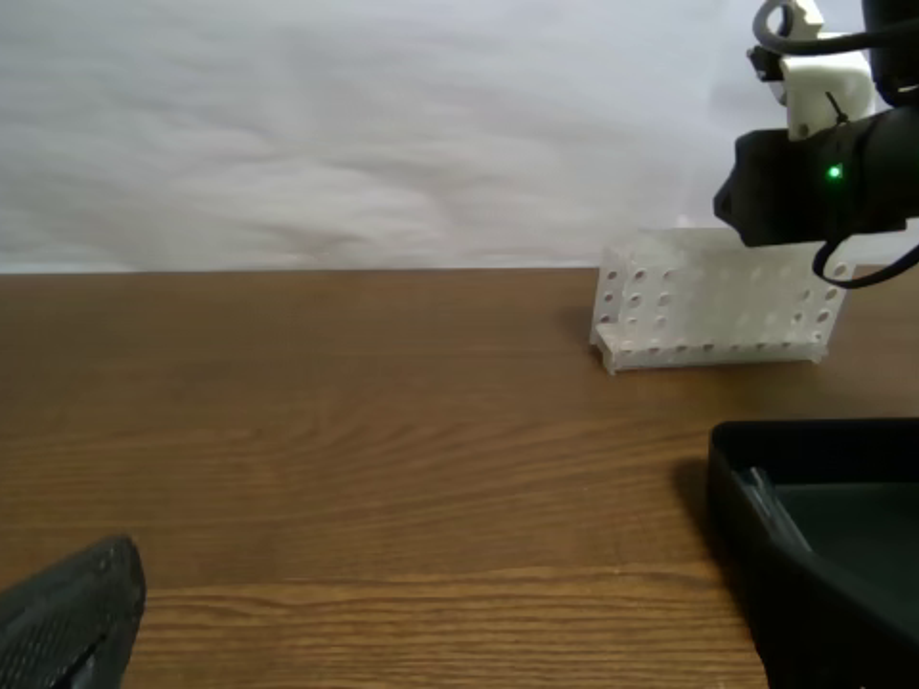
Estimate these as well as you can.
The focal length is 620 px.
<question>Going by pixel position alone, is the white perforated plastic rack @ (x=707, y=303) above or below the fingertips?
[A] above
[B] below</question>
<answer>A</answer>
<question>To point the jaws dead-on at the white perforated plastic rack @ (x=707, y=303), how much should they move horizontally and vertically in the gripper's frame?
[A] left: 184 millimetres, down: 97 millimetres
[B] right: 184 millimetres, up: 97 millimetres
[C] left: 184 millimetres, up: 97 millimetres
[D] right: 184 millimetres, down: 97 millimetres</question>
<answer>D</answer>
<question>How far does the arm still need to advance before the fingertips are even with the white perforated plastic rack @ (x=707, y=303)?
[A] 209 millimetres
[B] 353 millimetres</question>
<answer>B</answer>
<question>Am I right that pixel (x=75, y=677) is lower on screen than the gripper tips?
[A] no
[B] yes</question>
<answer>B</answer>
